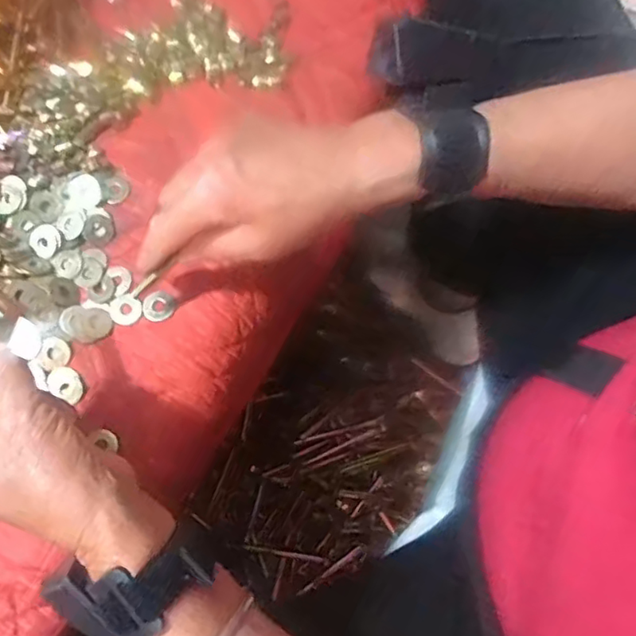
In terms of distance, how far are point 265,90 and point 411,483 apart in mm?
494

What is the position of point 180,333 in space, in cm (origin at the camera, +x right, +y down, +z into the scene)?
(-9.5, 1.1, 39.1)

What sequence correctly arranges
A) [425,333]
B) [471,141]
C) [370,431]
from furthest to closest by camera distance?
[425,333]
[370,431]
[471,141]

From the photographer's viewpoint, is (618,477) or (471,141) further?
(471,141)

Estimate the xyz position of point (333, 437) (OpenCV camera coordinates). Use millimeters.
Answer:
(17, 147, 708)

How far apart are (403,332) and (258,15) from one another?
0.471 meters

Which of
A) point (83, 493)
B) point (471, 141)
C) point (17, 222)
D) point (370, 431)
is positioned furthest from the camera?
point (370, 431)

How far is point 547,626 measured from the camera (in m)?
0.285

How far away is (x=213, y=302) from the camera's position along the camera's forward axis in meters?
0.400

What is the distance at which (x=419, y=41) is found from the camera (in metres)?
0.318

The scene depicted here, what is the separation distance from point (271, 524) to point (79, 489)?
0.523m

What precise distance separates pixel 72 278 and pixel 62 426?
167 mm

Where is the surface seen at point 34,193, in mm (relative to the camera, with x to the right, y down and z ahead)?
(-204, -89, 410)

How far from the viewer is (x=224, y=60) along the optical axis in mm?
465

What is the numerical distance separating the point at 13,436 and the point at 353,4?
16.42 inches

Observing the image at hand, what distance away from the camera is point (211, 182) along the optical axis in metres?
0.314

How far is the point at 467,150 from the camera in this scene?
32.1cm

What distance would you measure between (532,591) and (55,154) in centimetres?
41.9

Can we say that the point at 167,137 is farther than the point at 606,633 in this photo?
Yes

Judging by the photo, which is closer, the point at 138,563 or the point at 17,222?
the point at 138,563

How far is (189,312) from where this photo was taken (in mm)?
396

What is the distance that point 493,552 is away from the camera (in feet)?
1.188

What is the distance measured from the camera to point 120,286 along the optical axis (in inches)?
15.69
